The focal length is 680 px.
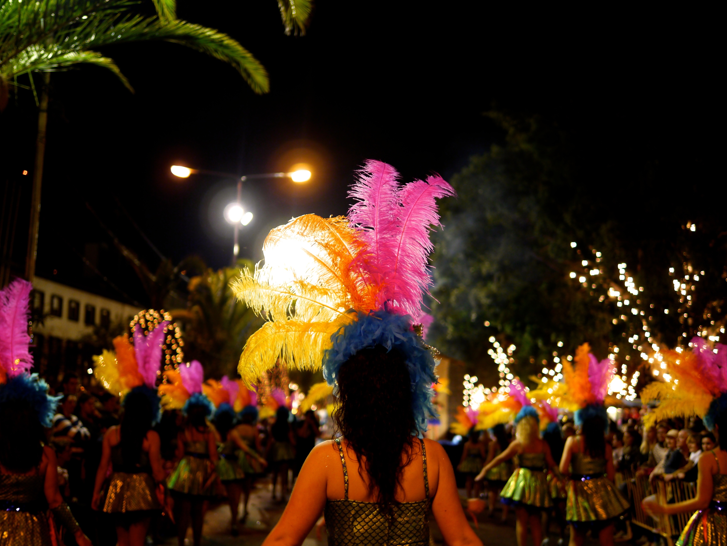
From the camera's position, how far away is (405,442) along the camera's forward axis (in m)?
2.88

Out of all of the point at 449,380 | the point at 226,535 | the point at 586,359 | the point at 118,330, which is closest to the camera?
the point at 586,359

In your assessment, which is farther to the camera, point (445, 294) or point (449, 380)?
point (449, 380)

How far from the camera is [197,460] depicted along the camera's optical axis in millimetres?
9522

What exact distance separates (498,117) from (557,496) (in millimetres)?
16039

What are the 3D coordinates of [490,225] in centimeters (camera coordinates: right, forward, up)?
(473, 2530, 177)

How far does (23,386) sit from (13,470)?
26.0 inches

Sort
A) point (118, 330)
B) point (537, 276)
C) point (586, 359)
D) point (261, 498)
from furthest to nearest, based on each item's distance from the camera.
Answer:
point (118, 330) → point (537, 276) → point (261, 498) → point (586, 359)

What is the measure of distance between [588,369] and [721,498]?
358 centimetres

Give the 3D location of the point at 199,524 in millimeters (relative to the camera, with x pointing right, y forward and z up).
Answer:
(-2210, 9210, -3391)

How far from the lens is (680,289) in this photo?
1807 centimetres

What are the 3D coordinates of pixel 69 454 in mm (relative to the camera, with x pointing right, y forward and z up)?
(-3570, 8265, -2201)

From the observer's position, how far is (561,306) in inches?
948

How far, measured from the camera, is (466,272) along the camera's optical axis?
87.5ft

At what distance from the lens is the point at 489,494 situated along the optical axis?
18.5 m

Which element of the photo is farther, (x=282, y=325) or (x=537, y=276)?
(x=537, y=276)

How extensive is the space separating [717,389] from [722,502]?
3.25 ft

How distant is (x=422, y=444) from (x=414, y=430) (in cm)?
7

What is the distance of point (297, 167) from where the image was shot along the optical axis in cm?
1441

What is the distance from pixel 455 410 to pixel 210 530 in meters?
39.1

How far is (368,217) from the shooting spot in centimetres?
331

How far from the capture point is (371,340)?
2.96 metres

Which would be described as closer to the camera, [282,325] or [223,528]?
[282,325]
